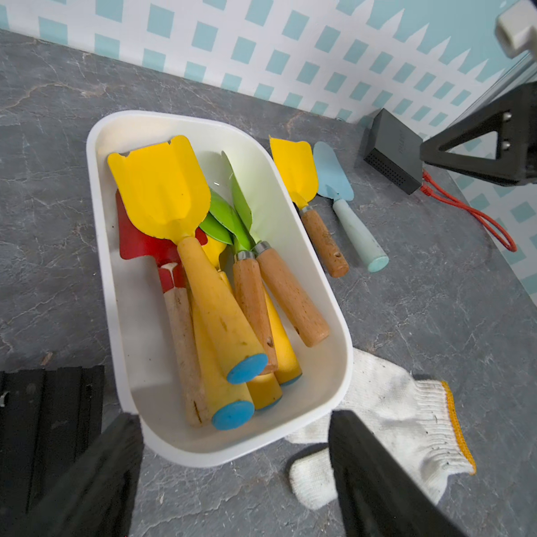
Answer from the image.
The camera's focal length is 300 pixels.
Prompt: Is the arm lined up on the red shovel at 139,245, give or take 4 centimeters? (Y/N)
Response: N.

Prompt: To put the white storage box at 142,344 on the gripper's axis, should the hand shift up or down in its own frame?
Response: Down.

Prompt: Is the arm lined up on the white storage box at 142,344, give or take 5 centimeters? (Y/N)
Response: N.

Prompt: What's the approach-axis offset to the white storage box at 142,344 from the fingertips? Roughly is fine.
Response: Approximately 11 centimeters.

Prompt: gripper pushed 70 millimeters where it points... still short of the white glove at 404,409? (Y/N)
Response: Y.

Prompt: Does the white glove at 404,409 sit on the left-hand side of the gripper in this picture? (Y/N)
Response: N.

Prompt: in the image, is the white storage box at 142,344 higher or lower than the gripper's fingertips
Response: Higher.

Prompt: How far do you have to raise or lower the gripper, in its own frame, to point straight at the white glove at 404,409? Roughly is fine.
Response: Down 16 centimeters.

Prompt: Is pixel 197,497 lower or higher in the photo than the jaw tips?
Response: Lower.

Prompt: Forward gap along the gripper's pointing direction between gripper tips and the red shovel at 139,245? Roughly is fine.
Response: Approximately 15 centimeters.

